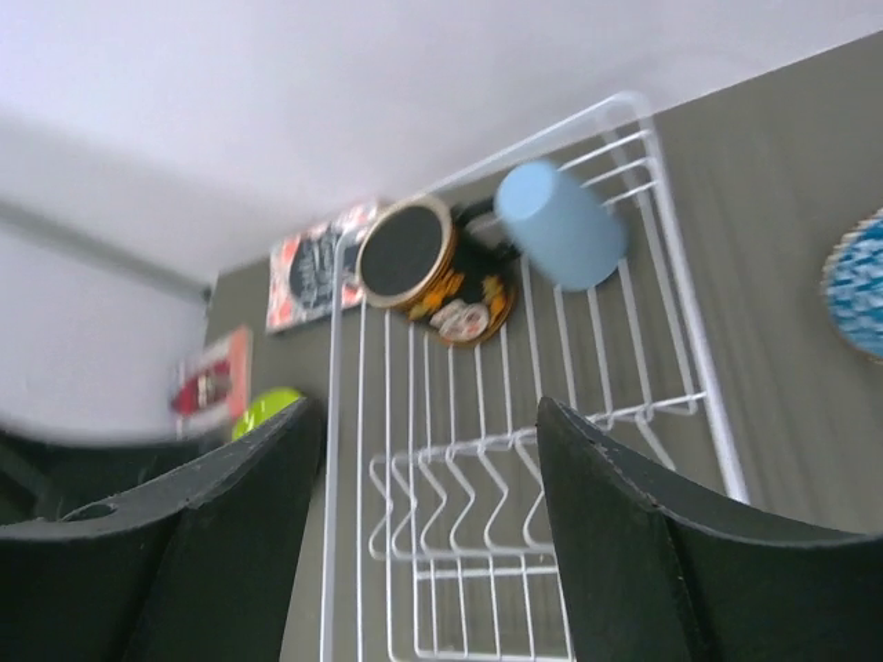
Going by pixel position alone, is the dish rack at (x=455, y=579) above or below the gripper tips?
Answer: The dish rack at (x=455, y=579) appears below the gripper tips in the image.
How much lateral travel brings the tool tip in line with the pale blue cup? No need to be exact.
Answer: Measured left/right from the fingertips, the pale blue cup sits 9 cm right.
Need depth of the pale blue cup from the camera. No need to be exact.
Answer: Along the camera's viewing axis, the pale blue cup is 40 cm out.
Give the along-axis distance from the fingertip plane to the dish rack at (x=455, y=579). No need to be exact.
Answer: The approach depth from the fingertips to the dish rack is about 6 cm.
